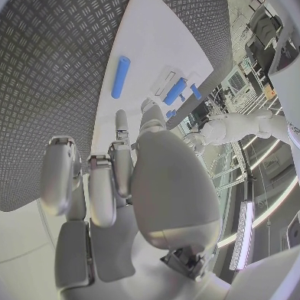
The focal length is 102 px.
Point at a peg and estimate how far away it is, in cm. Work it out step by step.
Position in the image: (121, 76)
Opposite edges: (115, 97), (125, 57)
Size in the image = √((125 − 115)² + (97 − 57)²) = 41 px
Real size ≈ 5.0 cm
Depth = focal length × real size / size in the image = 102 × 5.0 / 41 = 12.4 cm
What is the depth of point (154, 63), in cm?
15.0
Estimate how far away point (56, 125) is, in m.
0.13
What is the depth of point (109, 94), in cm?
15.1
